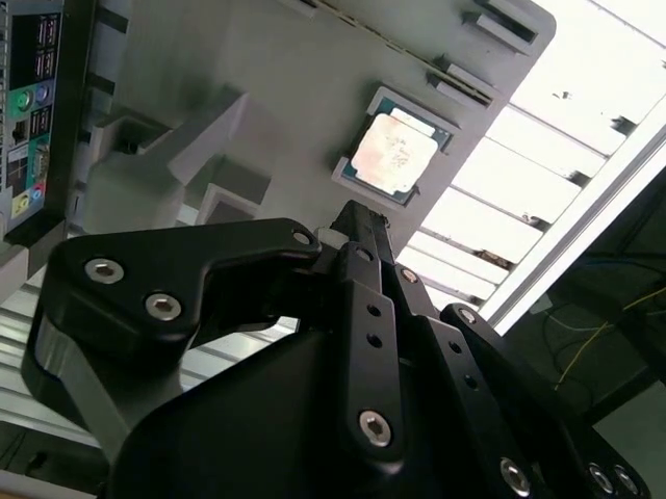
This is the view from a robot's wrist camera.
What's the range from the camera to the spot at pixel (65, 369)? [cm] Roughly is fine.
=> 7 cm
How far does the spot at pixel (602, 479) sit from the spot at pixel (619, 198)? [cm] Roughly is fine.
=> 27 cm
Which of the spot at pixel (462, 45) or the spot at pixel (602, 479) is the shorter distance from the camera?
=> the spot at pixel (602, 479)
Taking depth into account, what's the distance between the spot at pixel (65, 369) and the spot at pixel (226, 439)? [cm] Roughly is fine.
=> 4 cm
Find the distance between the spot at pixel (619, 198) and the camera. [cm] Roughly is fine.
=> 28 cm
